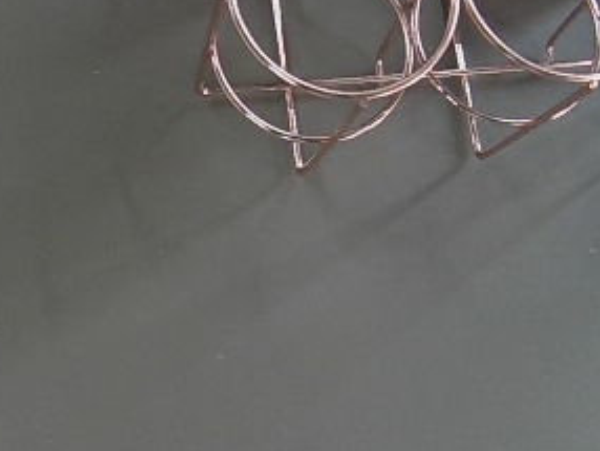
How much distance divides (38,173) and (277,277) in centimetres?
11.9

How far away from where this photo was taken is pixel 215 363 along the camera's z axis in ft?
1.425

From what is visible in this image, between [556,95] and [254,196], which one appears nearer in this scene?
[254,196]

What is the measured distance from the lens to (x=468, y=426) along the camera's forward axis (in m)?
0.451

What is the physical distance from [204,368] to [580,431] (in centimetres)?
17.7

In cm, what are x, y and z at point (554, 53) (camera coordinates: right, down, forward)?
(12.7, -8.6, 49.8)

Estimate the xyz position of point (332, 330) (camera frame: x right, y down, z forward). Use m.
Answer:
(0.015, 0.048, 0.448)

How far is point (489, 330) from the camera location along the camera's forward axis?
0.462 m

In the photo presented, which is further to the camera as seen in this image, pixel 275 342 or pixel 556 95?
pixel 556 95

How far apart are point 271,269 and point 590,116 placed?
0.589 feet

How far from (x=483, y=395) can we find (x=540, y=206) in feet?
0.315

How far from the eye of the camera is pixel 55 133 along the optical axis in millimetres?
440

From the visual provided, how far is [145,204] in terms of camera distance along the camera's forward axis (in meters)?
0.442

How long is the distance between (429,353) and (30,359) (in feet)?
0.591

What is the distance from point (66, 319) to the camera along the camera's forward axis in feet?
1.395

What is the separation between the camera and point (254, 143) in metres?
0.458

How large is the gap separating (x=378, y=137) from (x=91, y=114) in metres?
0.136

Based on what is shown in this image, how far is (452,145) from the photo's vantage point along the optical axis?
0.477 metres

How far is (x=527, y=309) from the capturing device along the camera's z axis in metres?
0.468

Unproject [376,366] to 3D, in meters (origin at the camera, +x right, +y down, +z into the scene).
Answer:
(0.035, 0.064, 0.448)
